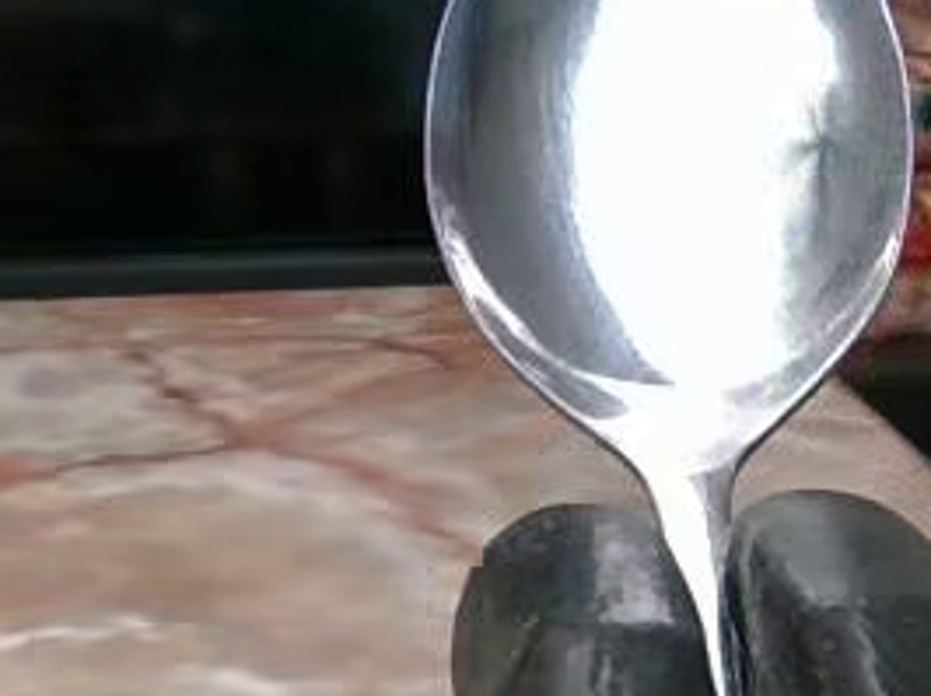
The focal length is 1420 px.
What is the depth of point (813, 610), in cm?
7.7
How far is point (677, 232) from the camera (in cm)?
11.4
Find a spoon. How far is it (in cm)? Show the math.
Position in the image: (666, 117)
Edges: (425, 140), (870, 318)
Size in the image = √((870 − 425)² + (318 − 140)²) = 479 px
True size ≈ 4.1 cm
Depth = focal length × true size / size in the image = 1420 × 4.1 / 479 = 12.2 cm
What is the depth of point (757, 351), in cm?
11.3
